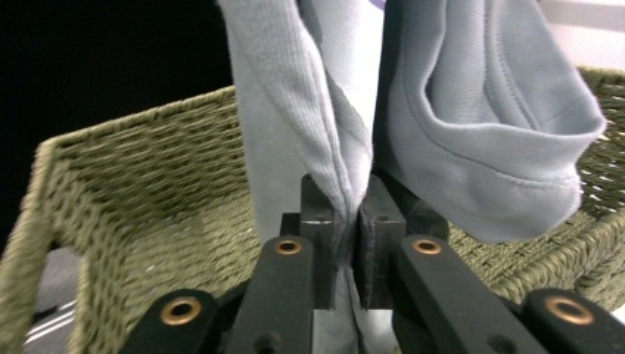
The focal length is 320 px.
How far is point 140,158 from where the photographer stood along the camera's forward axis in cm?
27.0

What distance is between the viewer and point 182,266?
0.268m

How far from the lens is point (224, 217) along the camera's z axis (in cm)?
31.0

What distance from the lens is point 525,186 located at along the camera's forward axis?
9.9 centimetres

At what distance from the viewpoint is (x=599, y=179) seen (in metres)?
0.242

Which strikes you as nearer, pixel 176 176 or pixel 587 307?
pixel 587 307

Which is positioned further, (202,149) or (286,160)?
(202,149)

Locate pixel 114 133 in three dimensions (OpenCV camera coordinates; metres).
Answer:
(-0.156, -0.034, 0.251)

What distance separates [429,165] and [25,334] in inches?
6.95

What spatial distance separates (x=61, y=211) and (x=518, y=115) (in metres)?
0.257

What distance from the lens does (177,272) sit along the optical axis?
0.265 m

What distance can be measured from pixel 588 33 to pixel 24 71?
5.190ft

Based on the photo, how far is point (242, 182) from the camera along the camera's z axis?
0.331 m

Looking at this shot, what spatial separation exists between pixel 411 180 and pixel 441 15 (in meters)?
0.050

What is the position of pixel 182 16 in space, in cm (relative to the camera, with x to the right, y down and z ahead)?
(-20.4, -25.1, 50.0)

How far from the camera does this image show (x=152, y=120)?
260mm

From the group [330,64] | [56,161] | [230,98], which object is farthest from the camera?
[230,98]
